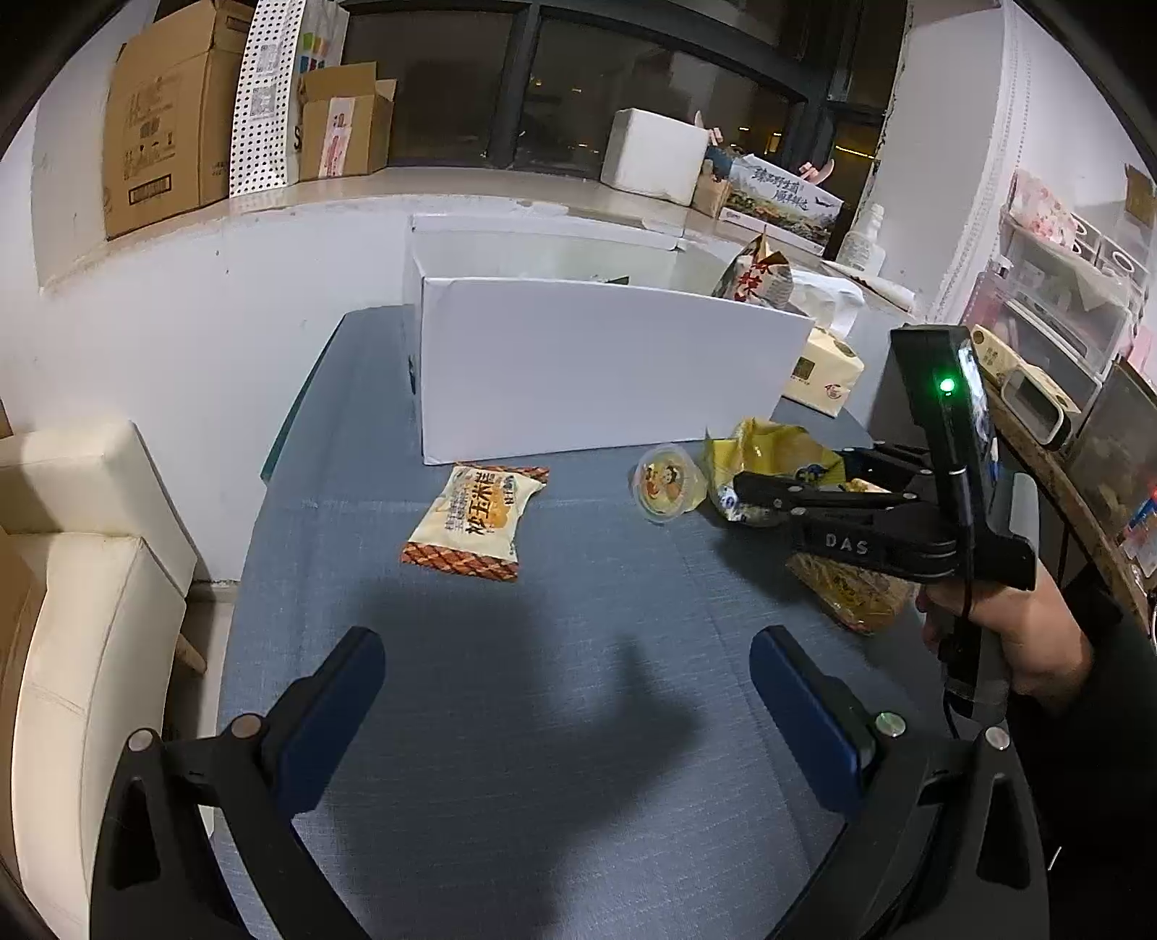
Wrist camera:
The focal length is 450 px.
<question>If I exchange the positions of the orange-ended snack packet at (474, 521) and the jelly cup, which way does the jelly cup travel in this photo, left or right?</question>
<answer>left</answer>
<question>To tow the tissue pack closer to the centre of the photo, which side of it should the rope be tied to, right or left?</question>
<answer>left</answer>
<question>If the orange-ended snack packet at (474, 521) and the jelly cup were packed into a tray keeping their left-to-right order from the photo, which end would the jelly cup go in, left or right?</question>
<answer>right</answer>
